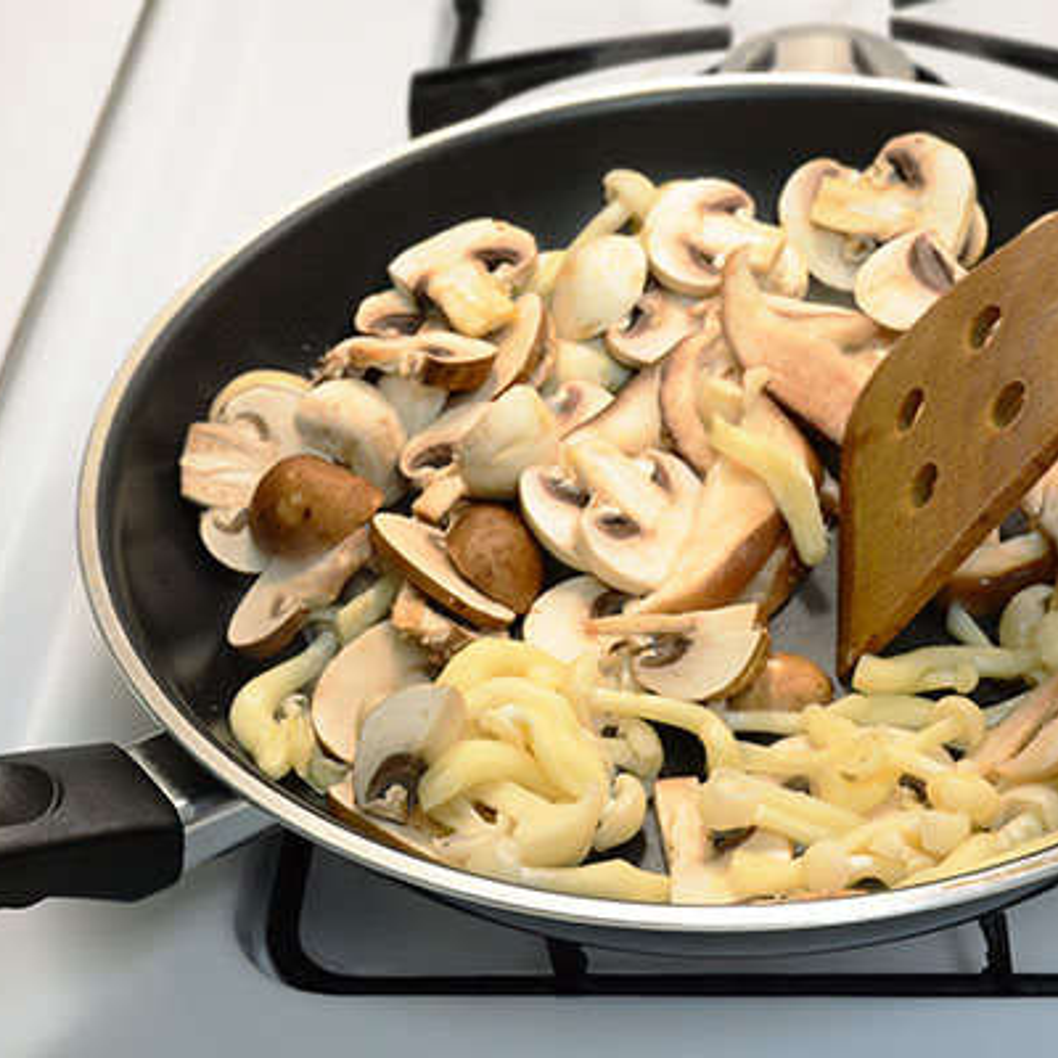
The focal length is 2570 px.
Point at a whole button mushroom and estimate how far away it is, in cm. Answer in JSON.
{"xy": [308, 506], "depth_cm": 58.1}
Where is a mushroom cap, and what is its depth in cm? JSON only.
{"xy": [633, 514], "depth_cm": 58.9}
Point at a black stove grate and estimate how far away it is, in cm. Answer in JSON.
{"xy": [802, 982], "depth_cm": 52.1}
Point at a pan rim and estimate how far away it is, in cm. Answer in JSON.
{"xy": [744, 911], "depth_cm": 47.5}
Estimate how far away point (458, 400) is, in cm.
62.9
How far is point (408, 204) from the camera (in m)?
0.665
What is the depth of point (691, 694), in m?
0.551
